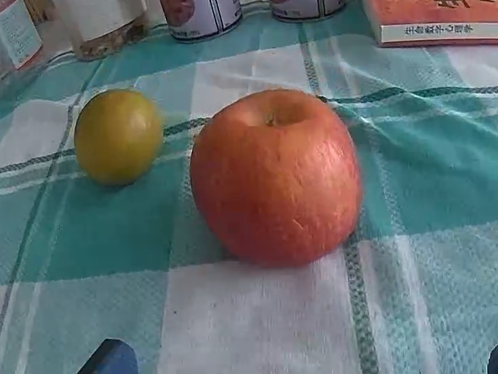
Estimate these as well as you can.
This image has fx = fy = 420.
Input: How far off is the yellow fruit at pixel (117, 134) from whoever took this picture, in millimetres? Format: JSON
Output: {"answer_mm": 185}
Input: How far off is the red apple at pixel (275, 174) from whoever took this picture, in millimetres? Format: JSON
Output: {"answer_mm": 136}
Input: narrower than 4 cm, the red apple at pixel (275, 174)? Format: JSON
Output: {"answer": false}
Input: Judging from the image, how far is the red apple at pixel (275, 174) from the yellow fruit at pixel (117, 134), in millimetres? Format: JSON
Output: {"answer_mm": 100}
